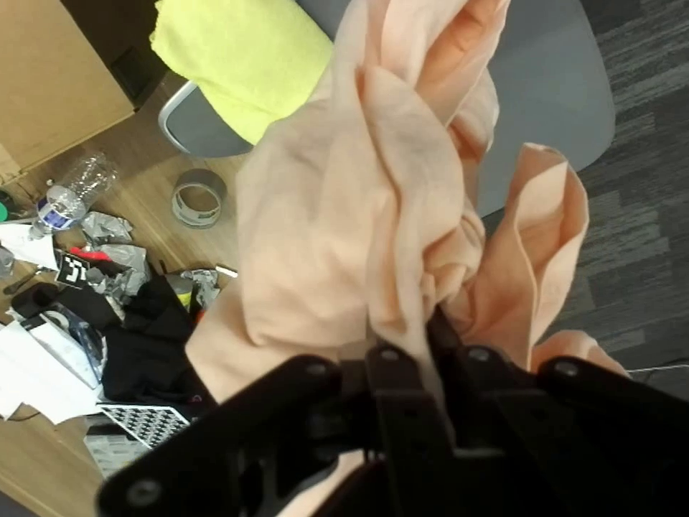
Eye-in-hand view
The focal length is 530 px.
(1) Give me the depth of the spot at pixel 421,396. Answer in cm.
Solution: 10.4 centimeters
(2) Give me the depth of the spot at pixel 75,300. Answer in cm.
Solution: 99.3 centimeters
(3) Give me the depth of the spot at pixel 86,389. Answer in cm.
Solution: 111.8 centimeters
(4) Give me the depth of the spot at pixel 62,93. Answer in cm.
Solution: 50.7 centimeters
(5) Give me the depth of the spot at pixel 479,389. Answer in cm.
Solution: 11.6 centimeters
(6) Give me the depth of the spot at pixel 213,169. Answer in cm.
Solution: 86.3 centimeters
